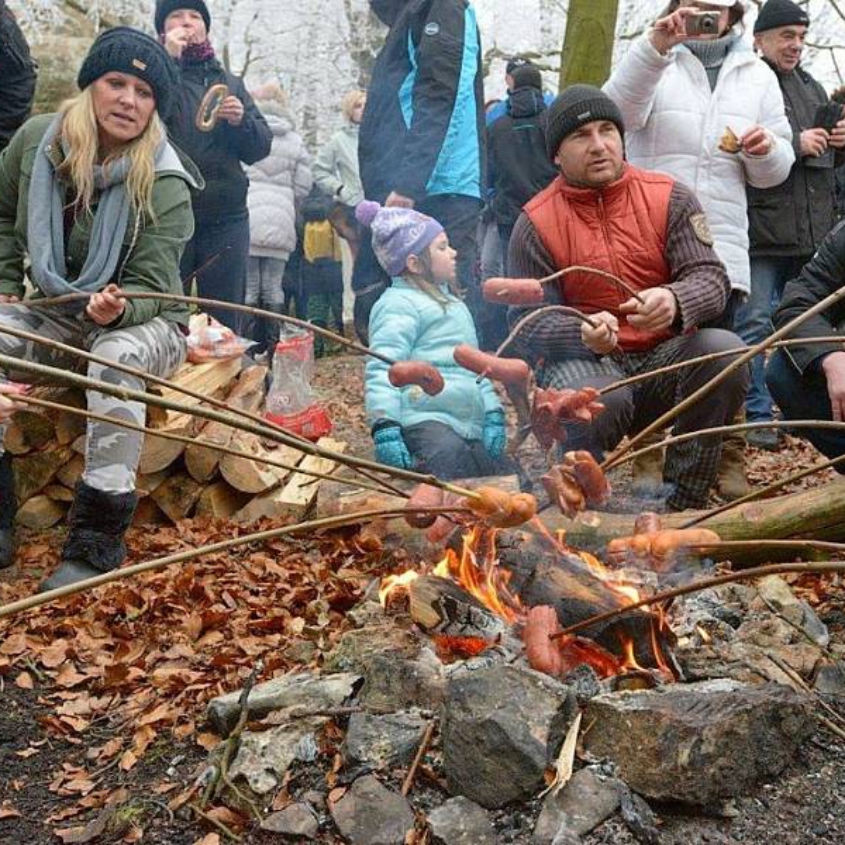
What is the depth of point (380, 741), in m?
2.410
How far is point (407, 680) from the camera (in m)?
2.584
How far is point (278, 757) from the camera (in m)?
2.428
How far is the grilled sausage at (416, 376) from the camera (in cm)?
349.4
